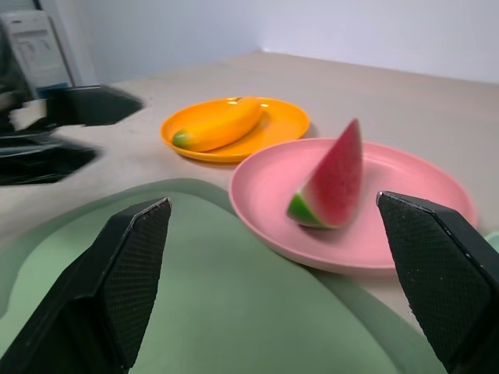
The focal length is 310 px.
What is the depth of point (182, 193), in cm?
30.8
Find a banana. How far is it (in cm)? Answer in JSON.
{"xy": [221, 130], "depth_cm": 38.1}
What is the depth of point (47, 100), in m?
0.210
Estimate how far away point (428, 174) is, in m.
0.293
